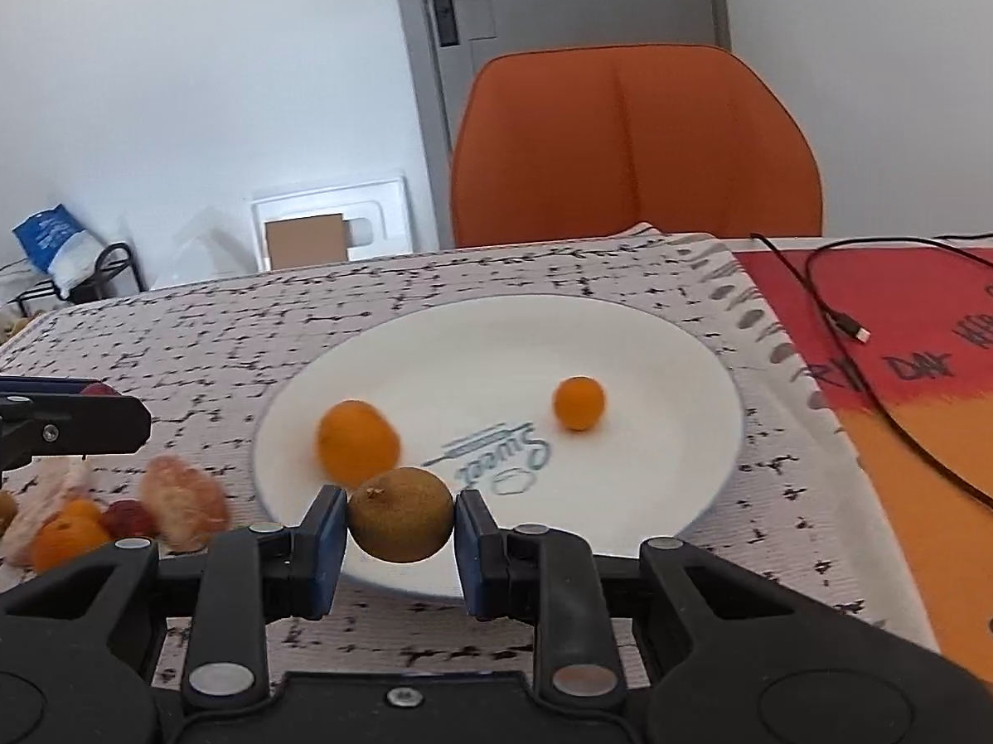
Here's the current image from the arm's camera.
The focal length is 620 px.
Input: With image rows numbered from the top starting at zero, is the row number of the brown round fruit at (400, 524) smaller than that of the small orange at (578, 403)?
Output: no
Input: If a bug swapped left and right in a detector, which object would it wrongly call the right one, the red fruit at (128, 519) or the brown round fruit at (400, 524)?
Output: the red fruit
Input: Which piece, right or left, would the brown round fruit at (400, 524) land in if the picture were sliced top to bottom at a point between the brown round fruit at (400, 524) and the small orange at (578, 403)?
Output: left
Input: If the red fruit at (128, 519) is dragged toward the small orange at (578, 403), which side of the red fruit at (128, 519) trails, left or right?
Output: left
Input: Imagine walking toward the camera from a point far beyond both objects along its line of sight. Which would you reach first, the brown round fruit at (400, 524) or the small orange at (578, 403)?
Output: the small orange
